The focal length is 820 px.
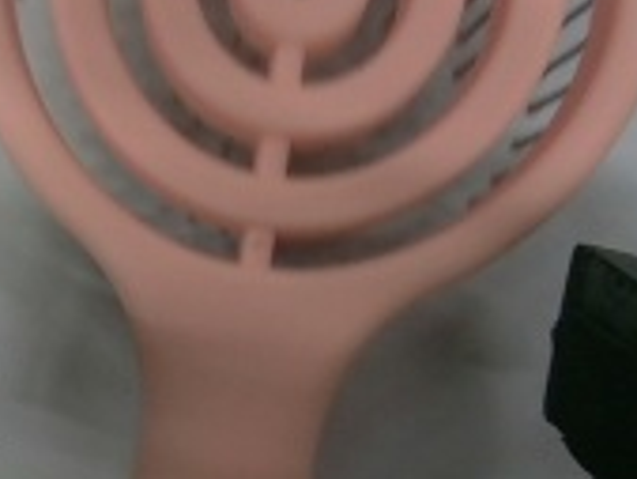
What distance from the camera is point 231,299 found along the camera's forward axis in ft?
0.288

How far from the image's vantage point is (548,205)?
9.1 centimetres

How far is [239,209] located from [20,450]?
0.050m

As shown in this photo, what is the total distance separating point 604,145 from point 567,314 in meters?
0.019

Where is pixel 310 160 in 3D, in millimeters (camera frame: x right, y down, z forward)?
(-1, -9, 91)

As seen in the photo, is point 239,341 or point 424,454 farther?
point 424,454

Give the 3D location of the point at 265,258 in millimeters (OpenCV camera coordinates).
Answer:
(-6, 2, 88)

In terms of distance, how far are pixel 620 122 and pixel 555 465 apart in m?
0.052

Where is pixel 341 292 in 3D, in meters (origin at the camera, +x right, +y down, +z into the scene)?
(0.002, 0.006, 0.090)

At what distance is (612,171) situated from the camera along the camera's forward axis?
0.125 m

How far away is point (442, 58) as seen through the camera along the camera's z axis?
0.089m

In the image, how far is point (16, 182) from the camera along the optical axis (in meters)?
0.110

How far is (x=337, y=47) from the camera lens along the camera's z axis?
90mm

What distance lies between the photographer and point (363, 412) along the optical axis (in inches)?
4.55

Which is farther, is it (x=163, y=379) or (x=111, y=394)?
(x=111, y=394)

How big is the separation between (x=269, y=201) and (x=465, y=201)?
22 mm

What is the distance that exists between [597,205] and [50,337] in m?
0.079

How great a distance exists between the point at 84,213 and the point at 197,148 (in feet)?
0.046

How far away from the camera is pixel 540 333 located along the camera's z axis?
12.1 centimetres

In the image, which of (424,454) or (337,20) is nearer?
(337,20)

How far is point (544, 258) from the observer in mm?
122
